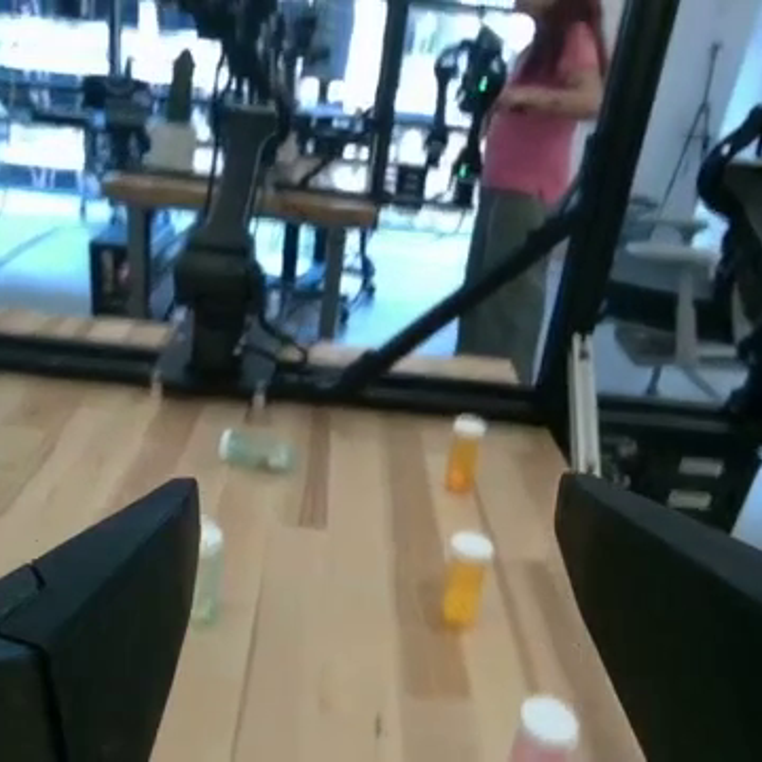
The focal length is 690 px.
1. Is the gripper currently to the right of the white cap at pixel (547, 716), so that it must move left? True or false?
False
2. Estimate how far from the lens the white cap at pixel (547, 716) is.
12.5 inches
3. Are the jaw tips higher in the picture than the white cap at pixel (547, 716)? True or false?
True
